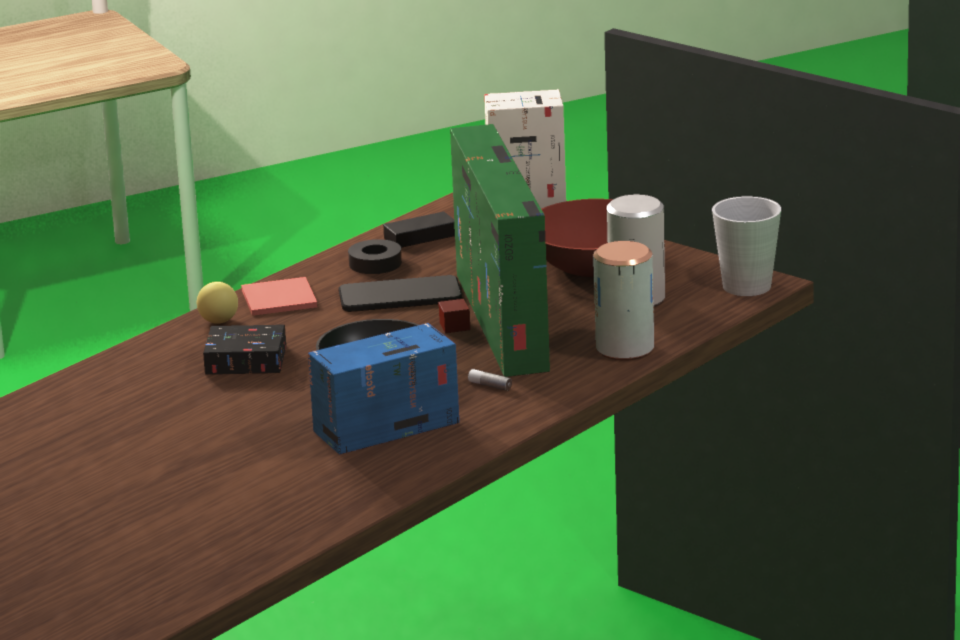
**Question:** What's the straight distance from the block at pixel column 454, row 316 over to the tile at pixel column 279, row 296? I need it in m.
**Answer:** 0.24m

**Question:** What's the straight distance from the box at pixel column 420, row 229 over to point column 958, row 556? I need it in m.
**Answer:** 1.17m

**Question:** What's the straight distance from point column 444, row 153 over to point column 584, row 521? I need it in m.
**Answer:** 1.63m

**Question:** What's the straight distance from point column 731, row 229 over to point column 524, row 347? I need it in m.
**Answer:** 0.32m

